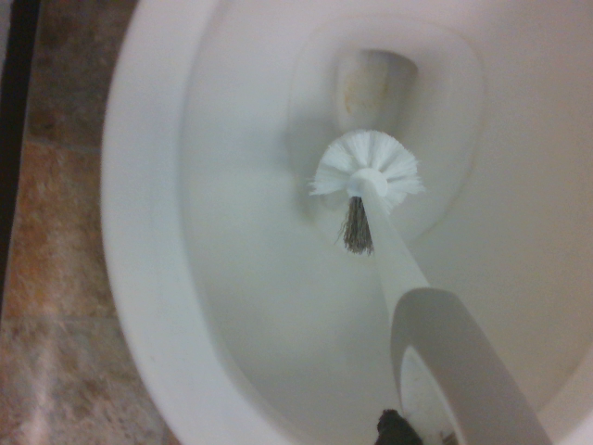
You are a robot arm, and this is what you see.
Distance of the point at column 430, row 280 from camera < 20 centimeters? No.
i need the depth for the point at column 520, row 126 Approximately 44.1 centimeters.
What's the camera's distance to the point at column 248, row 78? Depth: 42.0 centimeters.
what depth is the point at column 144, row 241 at 29.5 centimeters.
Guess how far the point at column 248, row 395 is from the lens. It's roughly 31.2 centimeters from the lens.
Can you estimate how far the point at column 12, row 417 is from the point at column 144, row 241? Best guess: 45.9 centimeters.
